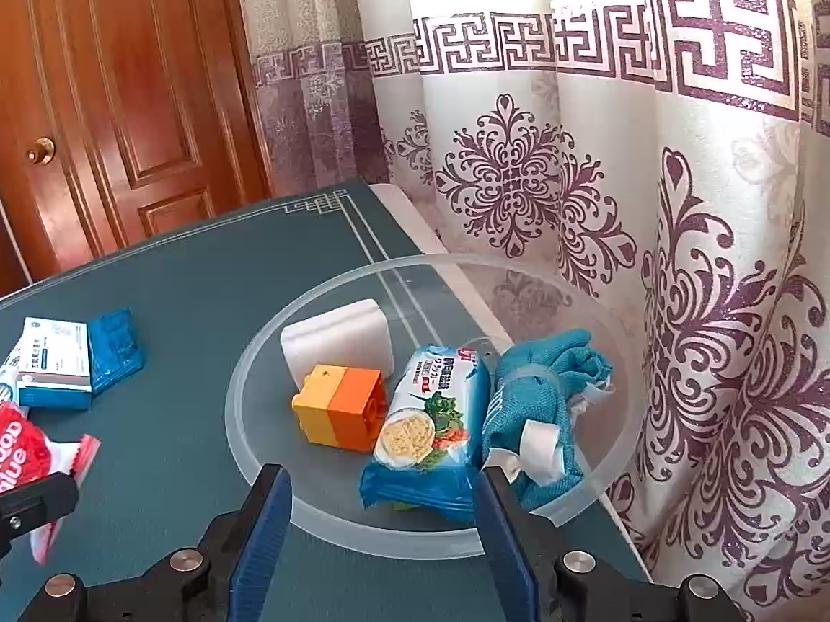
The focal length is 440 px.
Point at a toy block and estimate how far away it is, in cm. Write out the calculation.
Position in the image: (340, 404)
Edge pixels: (332, 447), (344, 366)
Apparent size = √((344 - 332)² + (447 - 366)²) = 82 px
Actual size ≈ 4.3 cm
Depth = focal length · actual size / apparent size = 440 · 4.3 / 82 = 23.1 cm
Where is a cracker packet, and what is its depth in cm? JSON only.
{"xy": [430, 426], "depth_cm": 19.2}
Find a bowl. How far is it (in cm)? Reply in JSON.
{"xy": [319, 483], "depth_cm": 22.3}
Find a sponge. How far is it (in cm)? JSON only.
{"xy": [336, 332], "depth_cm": 24.2}
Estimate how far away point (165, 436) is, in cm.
26.2
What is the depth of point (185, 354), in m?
0.330
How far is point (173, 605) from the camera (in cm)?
6.2
